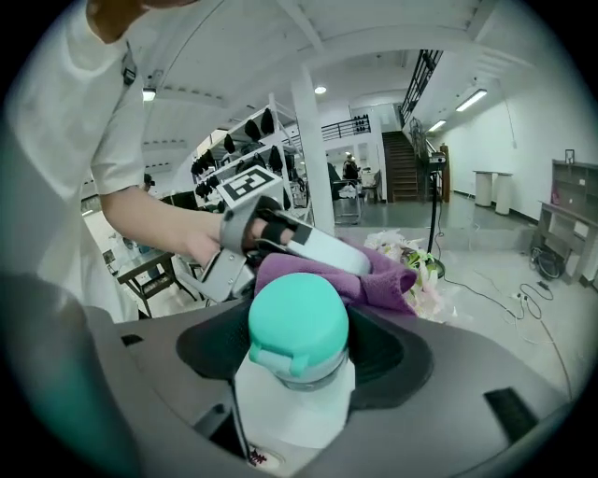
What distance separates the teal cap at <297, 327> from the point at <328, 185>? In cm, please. roughly 189.8 cm
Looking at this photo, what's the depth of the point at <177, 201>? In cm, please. Estimated at 162.1 cm.
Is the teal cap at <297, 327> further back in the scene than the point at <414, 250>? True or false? False
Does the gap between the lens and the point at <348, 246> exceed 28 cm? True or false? False
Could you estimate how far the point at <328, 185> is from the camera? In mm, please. Roughly 1795 mm from the viewpoint.
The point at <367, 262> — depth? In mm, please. Approximately 119 mm.
